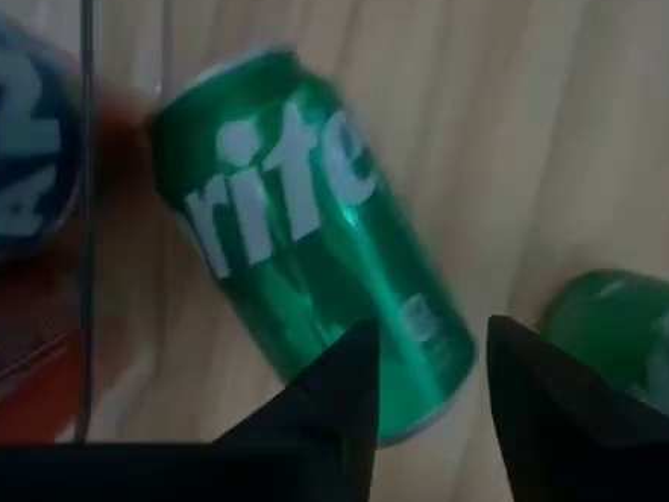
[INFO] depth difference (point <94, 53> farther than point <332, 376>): 11.0 cm.
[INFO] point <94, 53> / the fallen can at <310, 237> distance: 11.7 cm.
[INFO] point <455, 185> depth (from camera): 20.0 cm.
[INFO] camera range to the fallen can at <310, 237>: 13.4 cm.
